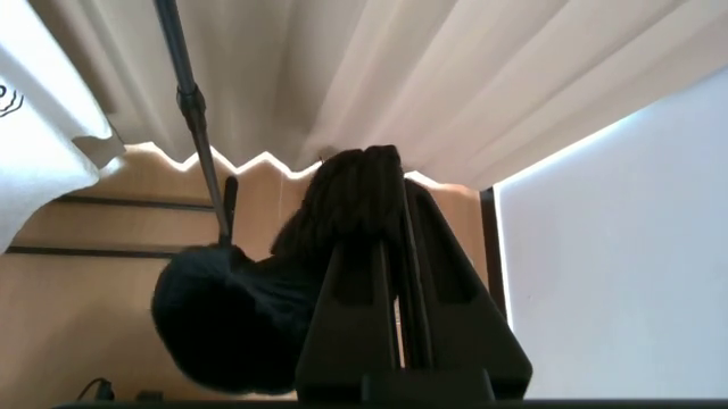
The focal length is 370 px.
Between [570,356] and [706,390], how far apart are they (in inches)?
13.62

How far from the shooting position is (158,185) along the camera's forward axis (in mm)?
1235

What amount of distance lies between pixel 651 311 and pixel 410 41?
862mm

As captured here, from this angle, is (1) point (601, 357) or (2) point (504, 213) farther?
(2) point (504, 213)

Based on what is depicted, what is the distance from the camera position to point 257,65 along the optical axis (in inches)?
33.02

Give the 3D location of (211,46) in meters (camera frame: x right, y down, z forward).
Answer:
(-0.310, -0.326, 0.752)

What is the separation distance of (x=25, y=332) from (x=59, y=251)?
8.95 inches

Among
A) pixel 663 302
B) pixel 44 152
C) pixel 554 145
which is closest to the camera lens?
pixel 44 152

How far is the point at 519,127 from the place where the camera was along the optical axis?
1084 millimetres

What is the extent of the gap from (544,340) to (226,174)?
3.970 feet

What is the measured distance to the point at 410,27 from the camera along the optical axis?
711mm

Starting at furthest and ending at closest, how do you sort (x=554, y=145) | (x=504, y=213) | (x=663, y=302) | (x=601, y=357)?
1. (x=504, y=213)
2. (x=554, y=145)
3. (x=601, y=357)
4. (x=663, y=302)

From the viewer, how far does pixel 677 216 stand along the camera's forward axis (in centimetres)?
87.2

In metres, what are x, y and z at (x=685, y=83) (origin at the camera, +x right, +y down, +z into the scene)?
(0.748, -0.285, 0.859)

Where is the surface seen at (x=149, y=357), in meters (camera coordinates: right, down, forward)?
(-0.624, 0.443, 1.078)

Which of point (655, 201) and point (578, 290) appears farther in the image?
point (578, 290)

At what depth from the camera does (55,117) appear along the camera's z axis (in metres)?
0.73

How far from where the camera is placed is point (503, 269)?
1.44 meters

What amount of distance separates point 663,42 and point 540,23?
0.29 metres

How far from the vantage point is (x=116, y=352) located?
1.06 m

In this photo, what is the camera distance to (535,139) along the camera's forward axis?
1169 mm

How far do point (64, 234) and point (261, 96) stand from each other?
748 millimetres
